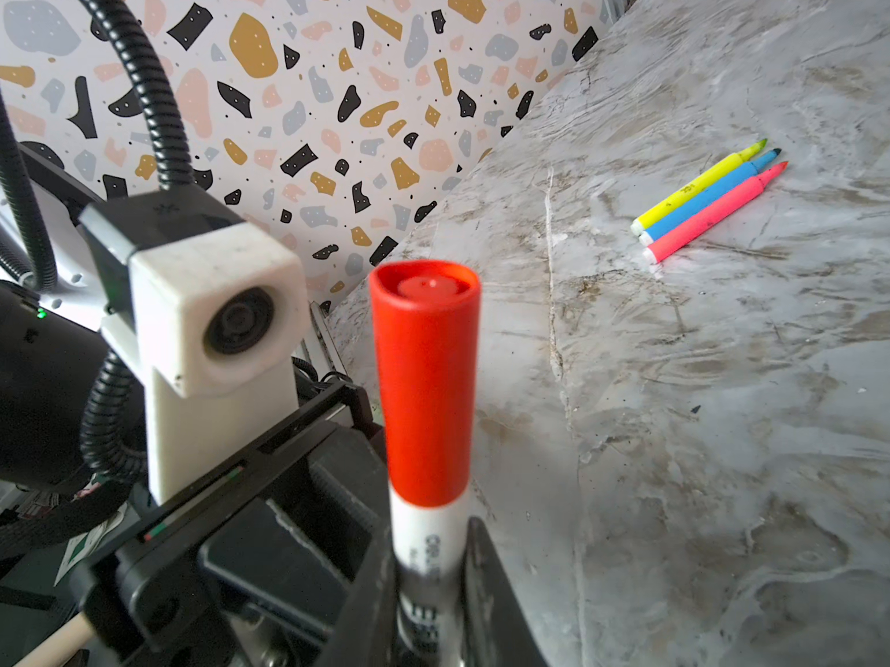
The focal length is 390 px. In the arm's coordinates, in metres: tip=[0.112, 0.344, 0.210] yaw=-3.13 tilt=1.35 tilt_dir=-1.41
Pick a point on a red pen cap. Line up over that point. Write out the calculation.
Red pen cap: at (436, 434)
Going straight down, the gripper lands at: (631, 663)
Gap right in the image ≈ 0.028 m (measured in the arm's xy plane; from this camera angle, the point appears left of the landing spot)
Gap up in the image ≈ -0.003 m
Image right, in the arm's axes = (cos(yaw), sin(yaw)) = (cos(-3.13), sin(-3.13)) = (-1.000, -0.012)
Image up, in the arm's axes = (-sin(yaw), cos(yaw)) = (0.012, -1.000)
Move = gap right * image right + gap up * image up = 0.028 * (-1.000, -0.012) + (-0.003) * (0.012, -1.000) = (-0.028, 0.003) m
Goal = tip + move = (0.112, 0.344) + (-0.028, 0.003) = (0.084, 0.347) m
Length of the move = sqrt((-0.028)^2 + 0.003^2) = 0.028 m
Already lined up (within 0.02 m)? 0.028 >= 0.02, so no
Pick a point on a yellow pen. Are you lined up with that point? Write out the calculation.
Yellow pen: at (734, 159)
Going straight down, the gripper lands at: (631, 663)
Gap right in the image ≈ 0.205 m
Gap up in the image ≈ 0.291 m
Image right, in the arm's axes = (cos(yaw), sin(yaw)) = (cos(-3.13), sin(-3.13)) = (-1.000, -0.012)
Image up, in the arm's axes = (-sin(yaw), cos(yaw)) = (0.012, -1.000)
Move = gap right * image right + gap up * image up = 0.205 * (-1.000, -0.012) + 0.291 * (0.012, -1.000) = (-0.202, -0.293) m
Goal = tip + move = (0.112, 0.344) + (-0.202, -0.293) = (-0.090, 0.051) m
Length of the move = sqrt((-0.202)^2 + (-0.293)^2) = 0.356 m
Lined up (within 0.02 m)? 0.356 >= 0.02, so no
